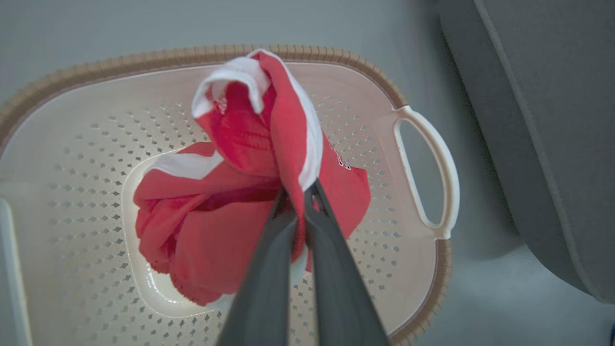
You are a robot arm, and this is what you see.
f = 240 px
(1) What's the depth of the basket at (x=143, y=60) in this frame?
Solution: Around 0.145 m.
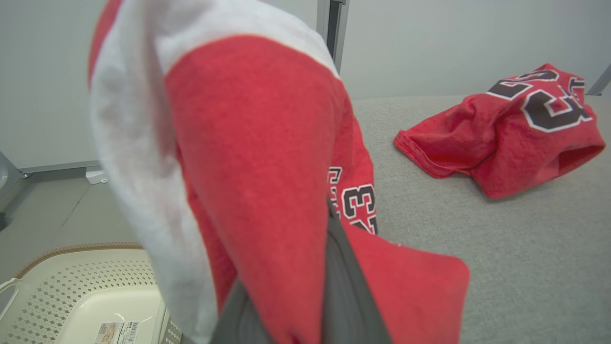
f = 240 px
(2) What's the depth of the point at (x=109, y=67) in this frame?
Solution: Around 0.051 m.
